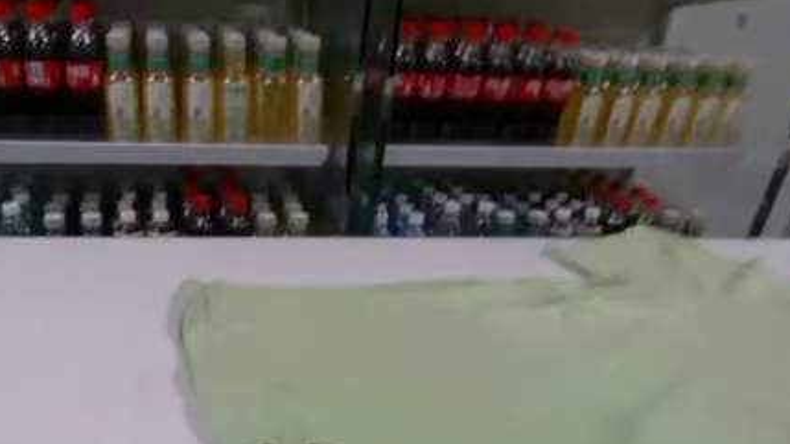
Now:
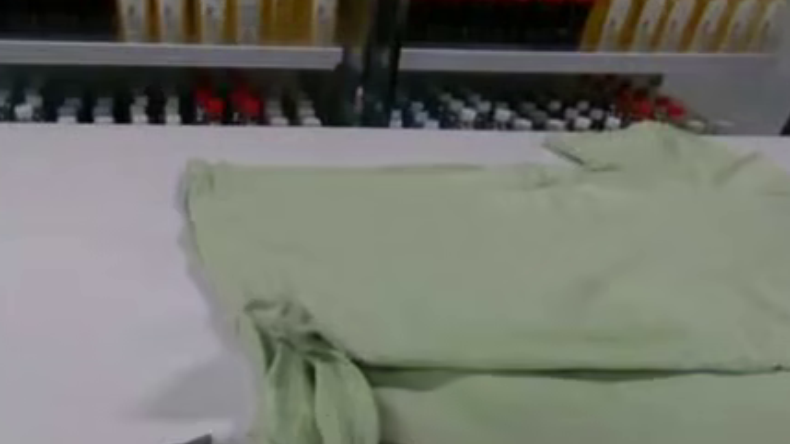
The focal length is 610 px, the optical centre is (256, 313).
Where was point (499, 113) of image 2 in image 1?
[483, 205]
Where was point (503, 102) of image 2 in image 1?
[485, 194]
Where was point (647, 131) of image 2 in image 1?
[645, 238]
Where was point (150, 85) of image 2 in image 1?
[137, 180]
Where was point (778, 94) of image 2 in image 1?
[745, 186]
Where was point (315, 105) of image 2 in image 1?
[302, 199]
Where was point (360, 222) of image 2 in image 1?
[366, 347]
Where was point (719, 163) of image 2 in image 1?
[721, 269]
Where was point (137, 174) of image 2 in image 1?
[127, 295]
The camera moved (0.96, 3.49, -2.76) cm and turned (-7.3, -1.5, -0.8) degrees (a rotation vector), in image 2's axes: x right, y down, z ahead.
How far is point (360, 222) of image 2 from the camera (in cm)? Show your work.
In image 1: (366, 347)
Lens distortion: small
Corrected for the turn = (366, 347) rotated by (7.3, 1.5, 0.8) degrees = (383, 271)
Parallax in y = 271 - 222 = 49 px
Pixels from centre = 271 - 313 = -42 px
Depth = (focal length * move down - pixels from centre * move ahead) / parallax = (610 * 3.49 - (-42) * (-2.76)) / 49 = (2128.9 - 115.92) / 49 = 2012.98 / 49 = 41.1 cm
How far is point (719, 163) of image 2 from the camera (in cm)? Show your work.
In image 1: (721, 269)
Lens distortion: small
Corrected for the turn = (721, 269) rotated by (7.3, 1.5, 0.8) degrees = (756, 195)
Parallax in x = 756 - 719 = 37 px
Pixels from centre = 756 - 256 = 500 px
Depth = (focal length * move right - pixels from centre * move ahead) / parallax = (610 * 0.96 - 500 * (-2.76)) / 37 = (585.6 - (-1380)) / 37 = 1965.6 / 37 = 53.1 cm
